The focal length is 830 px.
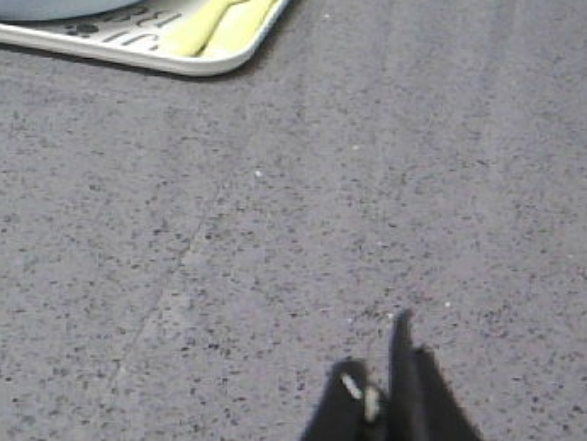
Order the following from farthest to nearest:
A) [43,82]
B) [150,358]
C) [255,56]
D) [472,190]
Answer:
[255,56] > [43,82] > [472,190] > [150,358]

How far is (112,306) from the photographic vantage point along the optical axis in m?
0.335

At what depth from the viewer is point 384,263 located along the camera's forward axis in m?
0.362

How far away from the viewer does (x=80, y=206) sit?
1.263ft

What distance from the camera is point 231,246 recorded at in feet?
1.200

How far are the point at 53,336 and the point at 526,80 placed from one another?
32.6 centimetres

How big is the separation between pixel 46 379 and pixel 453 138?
247 mm

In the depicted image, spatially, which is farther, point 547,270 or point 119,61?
point 119,61

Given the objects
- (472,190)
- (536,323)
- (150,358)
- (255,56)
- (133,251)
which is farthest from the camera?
(255,56)

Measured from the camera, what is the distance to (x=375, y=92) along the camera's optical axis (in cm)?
48.6

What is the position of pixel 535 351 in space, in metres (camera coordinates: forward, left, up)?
(0.322, -0.094, -0.051)

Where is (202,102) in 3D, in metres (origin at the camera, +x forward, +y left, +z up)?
(0.465, 0.050, 0.065)

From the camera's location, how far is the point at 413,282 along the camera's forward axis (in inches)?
13.86

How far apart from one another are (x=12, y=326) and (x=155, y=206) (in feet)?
0.285

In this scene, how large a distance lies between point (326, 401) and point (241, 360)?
218 millimetres

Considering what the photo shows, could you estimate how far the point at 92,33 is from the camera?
519 mm

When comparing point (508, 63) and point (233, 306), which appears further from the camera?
point (508, 63)

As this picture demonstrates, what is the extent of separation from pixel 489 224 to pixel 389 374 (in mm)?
293

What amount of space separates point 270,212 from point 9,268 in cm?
11.2

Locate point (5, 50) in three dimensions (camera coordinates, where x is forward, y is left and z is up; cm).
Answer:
(50.1, 16.5, 9.9)

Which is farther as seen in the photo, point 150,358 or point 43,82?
point 43,82

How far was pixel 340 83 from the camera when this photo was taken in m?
0.493

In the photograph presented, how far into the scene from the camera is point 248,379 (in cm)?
30.7
